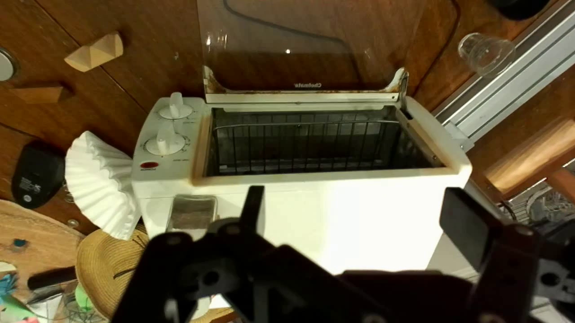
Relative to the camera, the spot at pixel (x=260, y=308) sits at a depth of 9.9 centimeters.
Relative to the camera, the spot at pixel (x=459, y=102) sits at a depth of 50.9 centimeters.
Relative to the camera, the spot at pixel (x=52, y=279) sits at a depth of 61.9 centimeters.
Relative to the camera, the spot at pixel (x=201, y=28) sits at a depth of 41.7 centimeters.
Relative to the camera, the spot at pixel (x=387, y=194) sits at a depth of 35.6 centimeters.
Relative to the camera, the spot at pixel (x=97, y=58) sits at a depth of 40.2 centimeters.
